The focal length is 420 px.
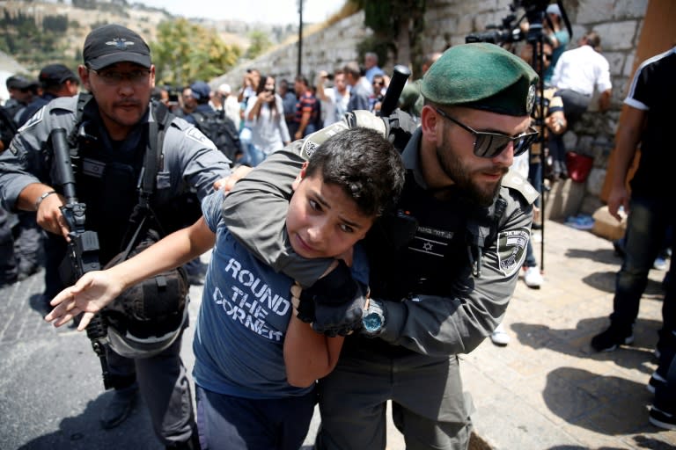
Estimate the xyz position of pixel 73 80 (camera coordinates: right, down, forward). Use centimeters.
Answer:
(-296, -162, 474)

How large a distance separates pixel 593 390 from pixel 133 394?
2.89 m

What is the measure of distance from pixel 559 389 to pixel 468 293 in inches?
71.3

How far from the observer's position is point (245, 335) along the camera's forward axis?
140cm

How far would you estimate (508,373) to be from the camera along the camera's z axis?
286cm

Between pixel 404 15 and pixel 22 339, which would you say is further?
pixel 404 15

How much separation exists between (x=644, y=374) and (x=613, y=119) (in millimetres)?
4296

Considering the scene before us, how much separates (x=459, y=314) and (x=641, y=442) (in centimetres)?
175

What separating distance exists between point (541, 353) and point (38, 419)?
3325 millimetres

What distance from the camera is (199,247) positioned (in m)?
1.66

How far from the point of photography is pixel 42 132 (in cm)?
209

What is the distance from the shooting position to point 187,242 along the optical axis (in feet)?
5.35

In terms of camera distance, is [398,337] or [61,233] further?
[61,233]

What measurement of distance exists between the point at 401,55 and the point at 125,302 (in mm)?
10338

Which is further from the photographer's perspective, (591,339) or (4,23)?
(4,23)

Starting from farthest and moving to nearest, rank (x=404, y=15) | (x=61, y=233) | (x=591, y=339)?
(x=404, y=15) → (x=591, y=339) → (x=61, y=233)

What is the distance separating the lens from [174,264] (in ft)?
5.33

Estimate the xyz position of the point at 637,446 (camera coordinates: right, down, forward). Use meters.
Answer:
(1.58, 1.16, 2.22)

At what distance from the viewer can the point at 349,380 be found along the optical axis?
5.26 ft

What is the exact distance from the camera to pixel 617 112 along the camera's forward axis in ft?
19.1

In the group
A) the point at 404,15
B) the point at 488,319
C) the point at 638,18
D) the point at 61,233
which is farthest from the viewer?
the point at 404,15

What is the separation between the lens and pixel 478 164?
4.24 feet

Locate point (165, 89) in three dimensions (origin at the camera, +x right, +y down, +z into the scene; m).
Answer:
(-3.76, -2.97, 9.24)
